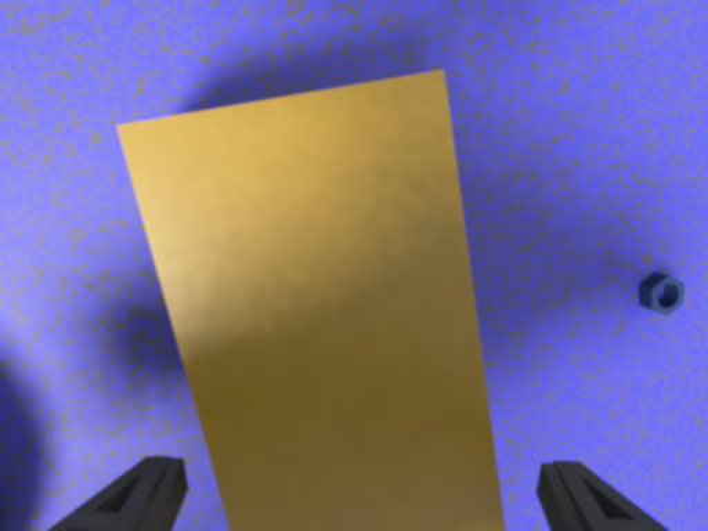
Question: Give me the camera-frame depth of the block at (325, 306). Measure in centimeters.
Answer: 8.0 cm

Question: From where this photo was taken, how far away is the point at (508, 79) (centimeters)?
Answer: 12.1 cm

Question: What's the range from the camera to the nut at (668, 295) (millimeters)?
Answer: 140 mm

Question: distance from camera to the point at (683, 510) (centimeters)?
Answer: 15.9 cm

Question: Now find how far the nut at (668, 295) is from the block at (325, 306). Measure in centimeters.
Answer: 10.6 cm

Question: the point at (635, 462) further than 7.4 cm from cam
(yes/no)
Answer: yes

